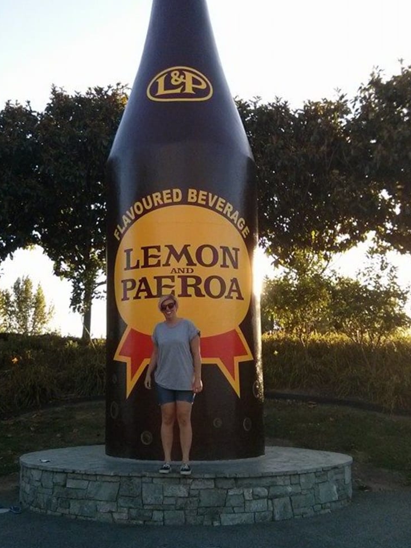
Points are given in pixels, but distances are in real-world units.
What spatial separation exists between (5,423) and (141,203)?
7257 millimetres

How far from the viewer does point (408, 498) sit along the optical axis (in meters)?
8.63

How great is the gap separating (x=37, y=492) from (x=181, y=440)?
1900 millimetres

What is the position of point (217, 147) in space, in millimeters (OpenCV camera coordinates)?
(165, -1785, 8962)

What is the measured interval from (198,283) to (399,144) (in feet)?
27.3

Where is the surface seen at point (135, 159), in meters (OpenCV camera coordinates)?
(-1.01, -1.64, 9.03)

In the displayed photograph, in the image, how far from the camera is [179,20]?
9768 mm

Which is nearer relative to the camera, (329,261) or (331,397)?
(331,397)

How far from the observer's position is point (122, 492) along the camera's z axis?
7.16m

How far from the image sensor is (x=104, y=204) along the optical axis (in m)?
16.7

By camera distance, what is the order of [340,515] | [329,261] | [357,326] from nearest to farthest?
1. [340,515]
2. [357,326]
3. [329,261]

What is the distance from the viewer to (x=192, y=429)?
8.28 meters

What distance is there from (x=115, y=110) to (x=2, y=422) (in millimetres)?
8213

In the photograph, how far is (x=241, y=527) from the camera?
22.7ft

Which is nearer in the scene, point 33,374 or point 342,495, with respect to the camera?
point 342,495

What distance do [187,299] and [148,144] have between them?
90.6 inches

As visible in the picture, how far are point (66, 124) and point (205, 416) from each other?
9.88m

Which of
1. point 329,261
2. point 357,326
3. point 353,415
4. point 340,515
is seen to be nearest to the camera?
point 340,515

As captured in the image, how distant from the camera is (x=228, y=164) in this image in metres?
9.00

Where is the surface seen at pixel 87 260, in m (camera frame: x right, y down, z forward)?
(-3.39, -0.39, 18.15)

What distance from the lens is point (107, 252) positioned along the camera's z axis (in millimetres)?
9415

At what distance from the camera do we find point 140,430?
8425 mm

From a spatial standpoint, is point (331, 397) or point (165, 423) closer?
point (165, 423)
